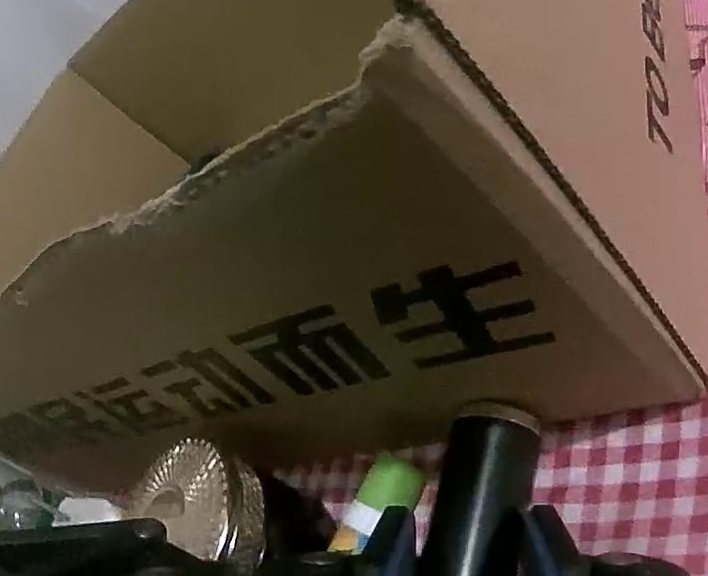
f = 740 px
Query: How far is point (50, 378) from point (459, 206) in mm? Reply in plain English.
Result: About 147 millimetres.
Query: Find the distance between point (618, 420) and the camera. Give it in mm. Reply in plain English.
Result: Approximately 163 millimetres.
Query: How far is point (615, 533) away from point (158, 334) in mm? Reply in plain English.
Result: 112 millimetres or so.
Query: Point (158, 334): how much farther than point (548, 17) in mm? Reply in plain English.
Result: 44 millimetres more distance.
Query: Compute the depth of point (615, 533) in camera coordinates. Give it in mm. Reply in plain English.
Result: Approximately 147 millimetres.
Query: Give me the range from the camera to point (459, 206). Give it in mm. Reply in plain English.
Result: 111 millimetres from the camera.
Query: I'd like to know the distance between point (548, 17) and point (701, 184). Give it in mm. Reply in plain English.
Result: Close to 81 millimetres.
